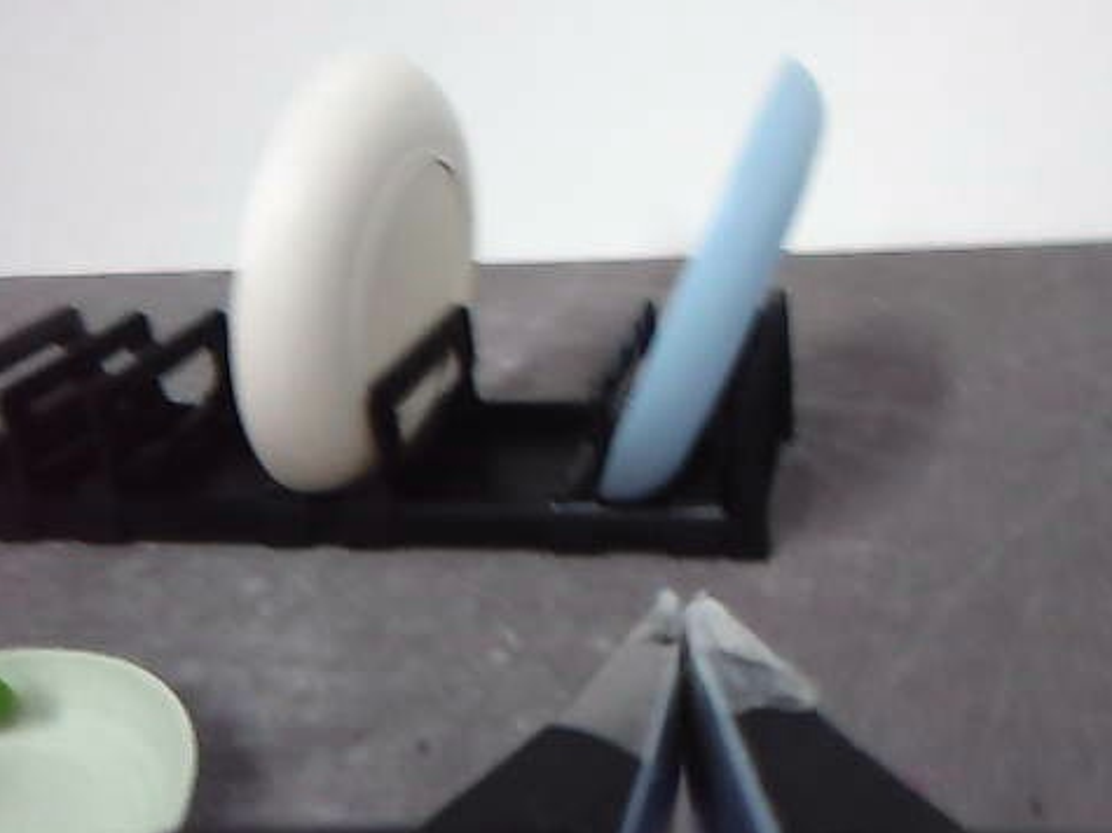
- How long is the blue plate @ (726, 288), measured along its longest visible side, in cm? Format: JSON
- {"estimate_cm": 17.6}
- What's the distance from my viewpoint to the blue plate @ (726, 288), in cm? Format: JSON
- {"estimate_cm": 35.9}
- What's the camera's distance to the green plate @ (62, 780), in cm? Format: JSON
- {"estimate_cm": 35.9}
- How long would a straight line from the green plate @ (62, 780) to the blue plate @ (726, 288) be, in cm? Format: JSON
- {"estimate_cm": 28.1}
